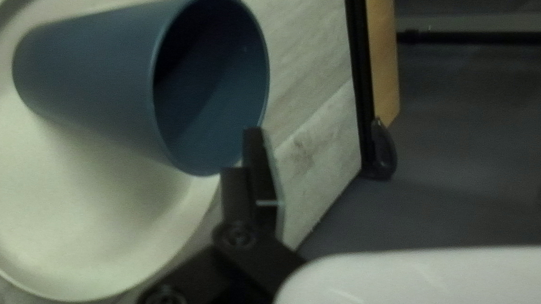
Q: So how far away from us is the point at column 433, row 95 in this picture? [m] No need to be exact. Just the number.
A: 0.87
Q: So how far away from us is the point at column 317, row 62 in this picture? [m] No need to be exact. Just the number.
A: 0.61
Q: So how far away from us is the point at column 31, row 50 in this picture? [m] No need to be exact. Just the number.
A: 0.28
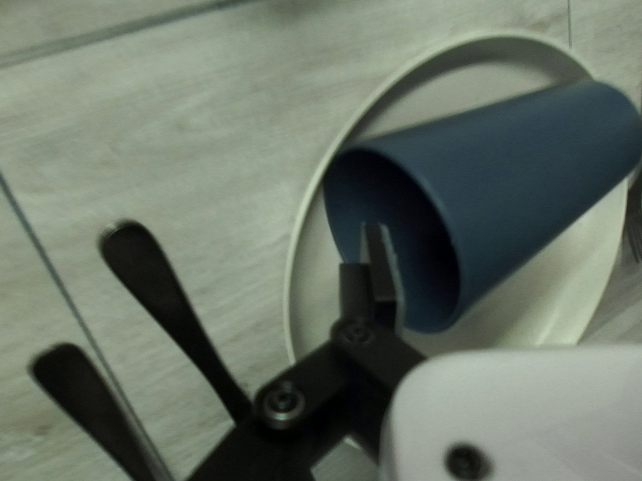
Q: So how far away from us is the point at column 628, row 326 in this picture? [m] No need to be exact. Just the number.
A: 0.42
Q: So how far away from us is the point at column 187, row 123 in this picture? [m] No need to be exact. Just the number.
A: 0.20
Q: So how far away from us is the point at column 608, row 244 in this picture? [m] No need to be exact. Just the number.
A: 0.33
